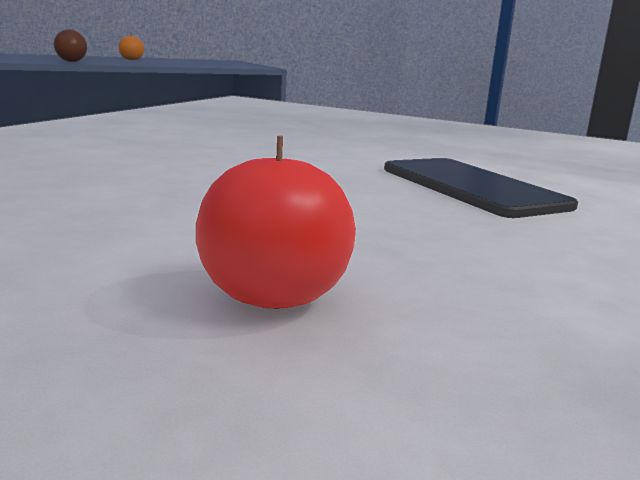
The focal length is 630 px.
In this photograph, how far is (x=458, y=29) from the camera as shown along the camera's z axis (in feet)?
10.14

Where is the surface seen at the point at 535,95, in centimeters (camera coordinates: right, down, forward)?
(121.3, -81.3, 352.3)

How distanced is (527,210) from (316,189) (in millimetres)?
234

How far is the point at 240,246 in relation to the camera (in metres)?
0.24

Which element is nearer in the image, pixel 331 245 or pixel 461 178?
pixel 331 245

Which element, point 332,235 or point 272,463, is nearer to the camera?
point 272,463

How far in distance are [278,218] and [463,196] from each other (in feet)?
0.84

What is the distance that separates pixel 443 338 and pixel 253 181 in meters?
0.10

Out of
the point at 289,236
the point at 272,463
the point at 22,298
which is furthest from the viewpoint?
the point at 22,298

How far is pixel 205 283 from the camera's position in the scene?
0.29 metres

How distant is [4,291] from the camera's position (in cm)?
26.9

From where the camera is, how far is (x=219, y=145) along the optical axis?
61.2 centimetres

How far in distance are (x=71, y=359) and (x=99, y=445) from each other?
0.171 feet

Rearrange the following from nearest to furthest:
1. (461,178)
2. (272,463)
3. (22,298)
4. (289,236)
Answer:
(272,463)
(289,236)
(22,298)
(461,178)

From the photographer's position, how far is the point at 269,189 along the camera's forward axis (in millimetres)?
239

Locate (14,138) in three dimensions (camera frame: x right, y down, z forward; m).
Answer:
(-0.284, -0.094, 0.582)

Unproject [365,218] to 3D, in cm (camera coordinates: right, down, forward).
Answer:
(3.0, -1.4, 40.6)

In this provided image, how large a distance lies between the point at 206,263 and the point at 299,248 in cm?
4.2

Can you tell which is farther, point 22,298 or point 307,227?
point 22,298

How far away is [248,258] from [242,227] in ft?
0.04

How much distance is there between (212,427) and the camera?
18.8cm

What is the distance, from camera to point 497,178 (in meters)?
0.51

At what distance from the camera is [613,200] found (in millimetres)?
496
